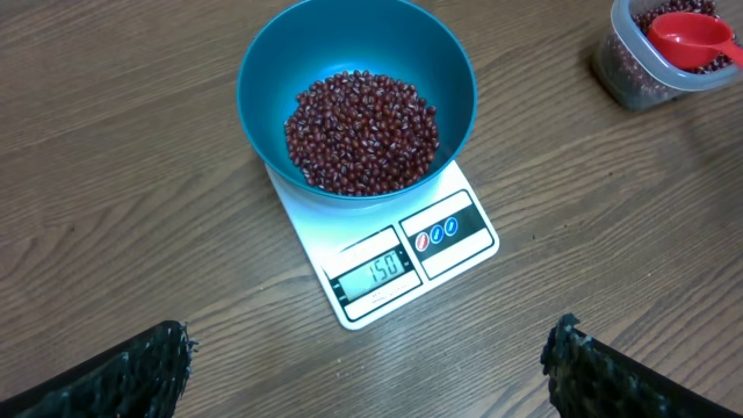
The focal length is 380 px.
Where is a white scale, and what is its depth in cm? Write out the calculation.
Pixel: (388, 249)
Edges: (306, 251), (462, 173)
Size in the image = √((462 - 306)² + (251 - 173)²) = 174 px
Real size ≈ 15.3 cm
Distance = focal length · real size / size in the image = 380 · 15.3 / 174 = 33.4 cm
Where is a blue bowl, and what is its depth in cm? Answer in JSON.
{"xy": [329, 36], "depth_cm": 31.4}
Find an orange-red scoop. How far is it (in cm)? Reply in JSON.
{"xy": [690, 36], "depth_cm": 37.2}
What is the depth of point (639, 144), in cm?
38.3
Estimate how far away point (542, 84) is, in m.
0.400
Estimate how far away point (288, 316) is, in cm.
31.7
